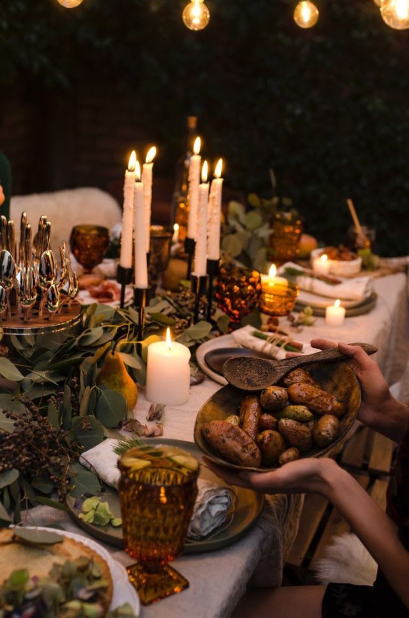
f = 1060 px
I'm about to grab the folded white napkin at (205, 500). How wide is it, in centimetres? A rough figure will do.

My estimate is 8 cm.

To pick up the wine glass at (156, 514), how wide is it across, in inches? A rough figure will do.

Roughly 3 in.

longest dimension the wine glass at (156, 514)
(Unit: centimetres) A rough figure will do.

18 cm or so.

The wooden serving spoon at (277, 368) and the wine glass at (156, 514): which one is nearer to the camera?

Closer: the wine glass

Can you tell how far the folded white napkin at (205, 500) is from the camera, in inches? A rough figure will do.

The folded white napkin at (205, 500) sits about 52 in away.

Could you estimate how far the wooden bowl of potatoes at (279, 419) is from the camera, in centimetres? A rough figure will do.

Maybe 150 cm.

